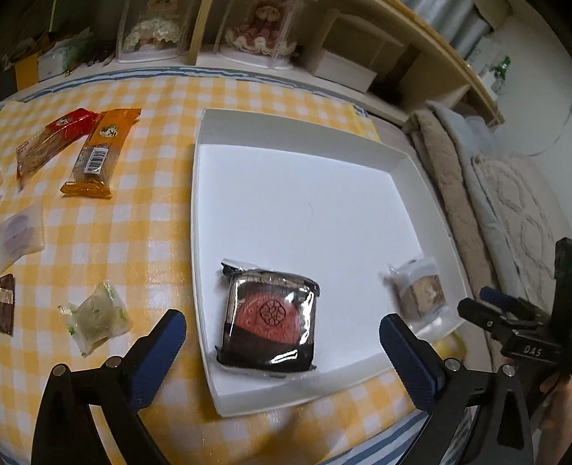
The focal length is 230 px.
Prompt: What is the true 3D distance from the point at <303, 297> to the point at <181, 368>?
Response: 0.105 metres.

Prompt: Hey, which is nearer the camera, the point at <181, 368> or the point at <328, 84>?
Response: The point at <181, 368>.

Prompt: Order the point at <303, 297> and the point at <291, 101> by distance to the camera: which is closest?
Response: The point at <303, 297>.

Prompt: What depth would a depth sensor at the camera report for the point at <368, 228>?
Response: 0.272 metres.

Prompt: If you measured straight from the point at <291, 101> to the point at <391, 434> with a ruler, what would you get?
Response: 0.445 metres.

Prompt: What's the camera depth reading for the point at <391, 434>?
Response: 0.150 metres.

Prompt: 0.1 metres — is the point at <375, 233> closer than that to the camera? (yes/no)
Response: No.

